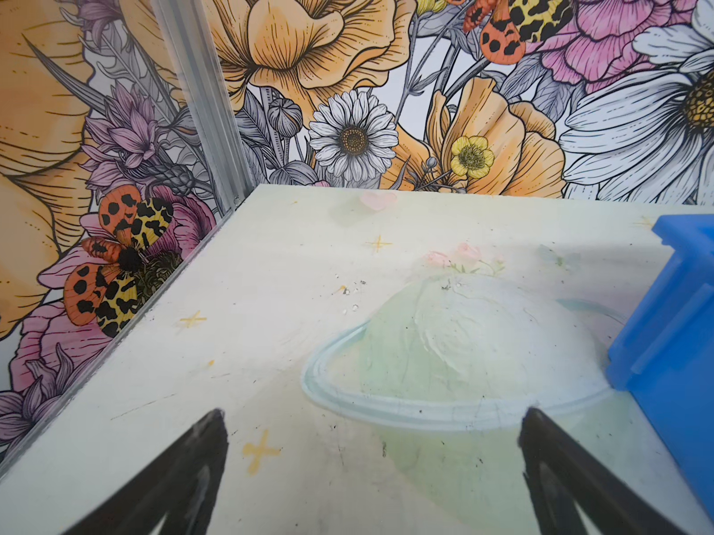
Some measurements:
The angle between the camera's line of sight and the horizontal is 41°.
